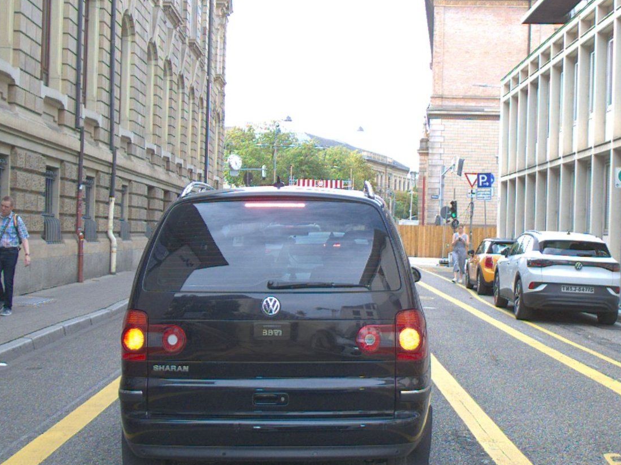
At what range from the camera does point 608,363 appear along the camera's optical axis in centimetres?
1131

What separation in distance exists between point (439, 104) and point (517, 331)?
51.0 meters

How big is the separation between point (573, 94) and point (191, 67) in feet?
56.8

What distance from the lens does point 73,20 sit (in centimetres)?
2162

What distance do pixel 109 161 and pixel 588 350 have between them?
15987 mm

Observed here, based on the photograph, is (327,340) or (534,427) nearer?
(327,340)

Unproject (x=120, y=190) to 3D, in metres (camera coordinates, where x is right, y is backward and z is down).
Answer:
(-5.59, -27.25, -1.18)

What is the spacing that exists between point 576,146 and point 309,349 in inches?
1104

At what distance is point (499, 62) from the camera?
64.1 m

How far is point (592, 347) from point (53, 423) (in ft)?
26.8

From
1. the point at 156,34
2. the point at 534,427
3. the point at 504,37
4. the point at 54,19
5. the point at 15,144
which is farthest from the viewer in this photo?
the point at 504,37

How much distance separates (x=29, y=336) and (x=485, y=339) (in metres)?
6.36

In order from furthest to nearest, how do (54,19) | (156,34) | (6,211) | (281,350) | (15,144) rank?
1. (156,34)
2. (54,19)
3. (15,144)
4. (6,211)
5. (281,350)

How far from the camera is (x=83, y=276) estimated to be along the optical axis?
2214 centimetres

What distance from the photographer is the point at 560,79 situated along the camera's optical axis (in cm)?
3479

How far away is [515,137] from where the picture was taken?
42.7m

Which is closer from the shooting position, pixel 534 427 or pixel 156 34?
pixel 534 427

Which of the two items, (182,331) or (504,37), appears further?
(504,37)

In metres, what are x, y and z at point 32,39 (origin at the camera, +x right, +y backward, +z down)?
(-5.57, -18.59, -3.70)

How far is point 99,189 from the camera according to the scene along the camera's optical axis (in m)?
24.7

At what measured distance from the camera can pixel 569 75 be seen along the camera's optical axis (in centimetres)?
3292

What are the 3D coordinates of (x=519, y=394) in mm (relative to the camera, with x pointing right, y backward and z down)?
(2014, -8819, 1487)

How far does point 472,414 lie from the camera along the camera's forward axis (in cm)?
772
